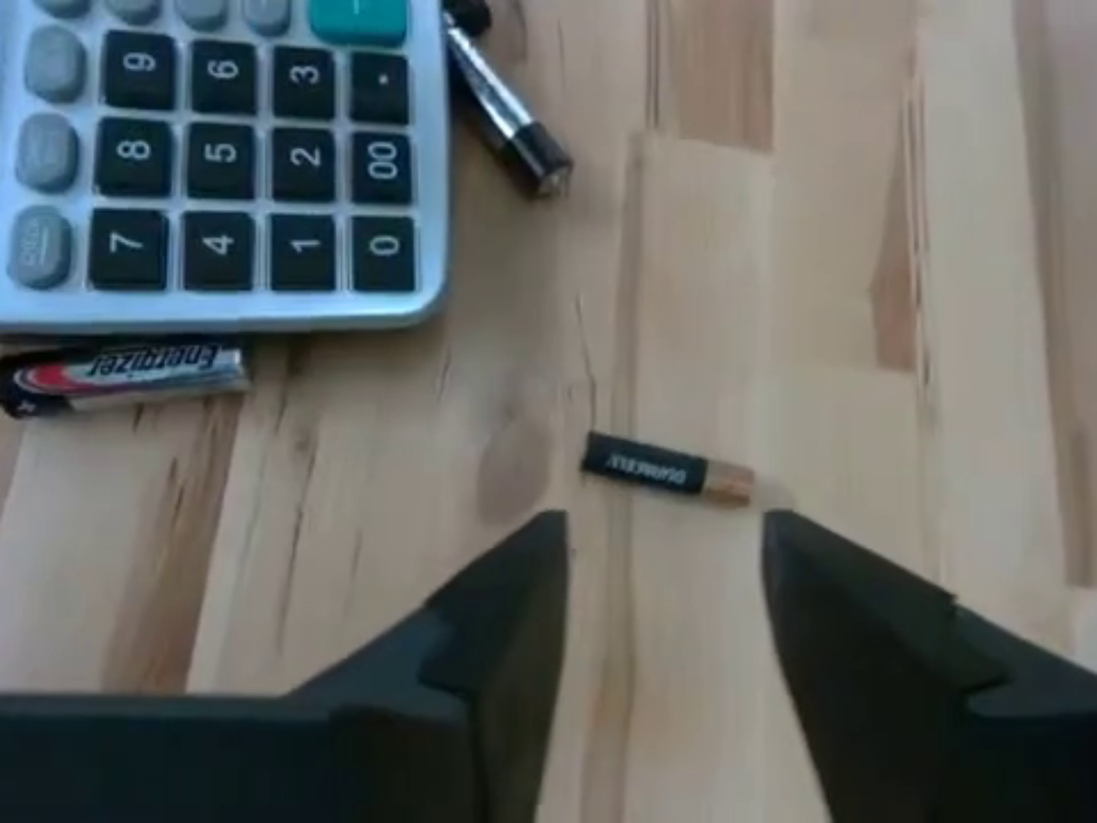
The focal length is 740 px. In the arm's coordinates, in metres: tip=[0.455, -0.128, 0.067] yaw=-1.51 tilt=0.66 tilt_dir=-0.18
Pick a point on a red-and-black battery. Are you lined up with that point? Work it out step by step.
Red-and-black battery: at (119, 371)
Spot straight below the gripper: (595, 586)
Error right in the picture ≈ -0.109 m
Error up in the picture ≈ 0.045 m
Picture right, in the arm's axes = (cos(yaw), sin(yaw)) = (cos(-1.51), sin(-1.51)) = (0.061, -0.998)
Picture up, in the arm's axes = (-sin(yaw), cos(yaw)) = (0.998, 0.061)
Move = error right * picture right + error up * picture up = -0.109 * (0.061, -0.998) + 0.045 * (0.998, 0.061) = (0.038, 0.112) m
New position = tip + move = (0.455, -0.128) + (0.038, 0.112) = (0.493, -0.016) m
Distance to move = sqrt(0.038^2 + 0.112^2) = 0.118 m
Lined up (within 0.02 m)? 0.118 >= 0.02, so no
